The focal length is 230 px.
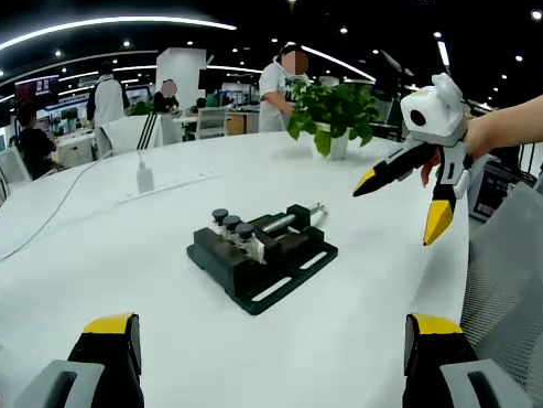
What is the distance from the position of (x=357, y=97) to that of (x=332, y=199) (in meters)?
0.47

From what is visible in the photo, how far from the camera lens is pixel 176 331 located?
0.17 meters

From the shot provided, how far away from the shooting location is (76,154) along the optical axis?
6.094 feet

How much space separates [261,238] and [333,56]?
6.28 meters

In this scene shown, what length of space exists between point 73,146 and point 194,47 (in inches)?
173.73

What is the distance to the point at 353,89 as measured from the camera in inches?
28.42

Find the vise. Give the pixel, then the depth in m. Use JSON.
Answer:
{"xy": [260, 258], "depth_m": 0.230}

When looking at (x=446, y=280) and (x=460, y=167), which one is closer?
(x=460, y=167)

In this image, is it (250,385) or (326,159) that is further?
(326,159)

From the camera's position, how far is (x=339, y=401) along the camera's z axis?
0.12m

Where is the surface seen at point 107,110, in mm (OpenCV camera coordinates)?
(-1656, -981, 1807)

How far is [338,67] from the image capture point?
5.30 meters

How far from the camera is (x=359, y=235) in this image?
0.34 meters

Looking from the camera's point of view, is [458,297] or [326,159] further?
[326,159]

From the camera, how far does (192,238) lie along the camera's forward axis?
1.033ft

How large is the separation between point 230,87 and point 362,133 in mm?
5873

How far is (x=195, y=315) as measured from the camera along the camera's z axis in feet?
0.63

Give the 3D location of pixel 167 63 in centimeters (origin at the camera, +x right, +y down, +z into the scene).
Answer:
(-243.6, -340.4, 445.1)
